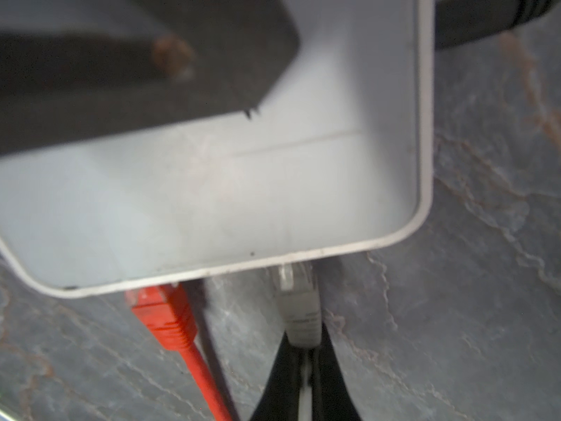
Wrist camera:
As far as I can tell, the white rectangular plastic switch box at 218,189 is 5.3 cm from the camera.
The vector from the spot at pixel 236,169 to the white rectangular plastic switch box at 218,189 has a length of 0.6 cm.
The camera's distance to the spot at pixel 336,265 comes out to 8.3 cm.
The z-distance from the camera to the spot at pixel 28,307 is 10.6 cm.
